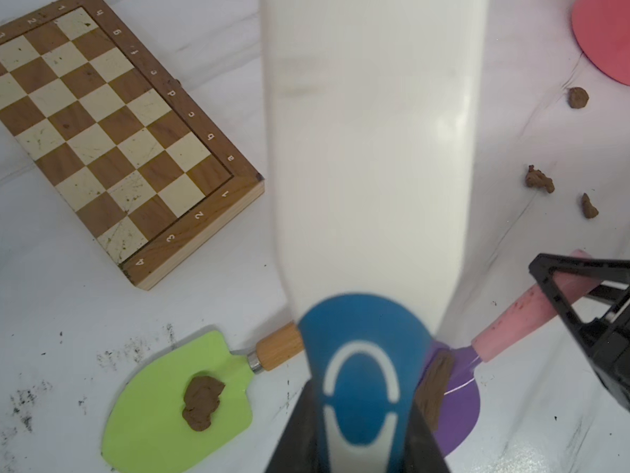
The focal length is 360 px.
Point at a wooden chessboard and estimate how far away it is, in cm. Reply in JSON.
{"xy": [144, 166], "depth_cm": 28.4}
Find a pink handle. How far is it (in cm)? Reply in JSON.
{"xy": [529, 312], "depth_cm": 24.4}
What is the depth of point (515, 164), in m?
0.39
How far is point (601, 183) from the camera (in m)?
0.41
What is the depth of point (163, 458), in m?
0.24
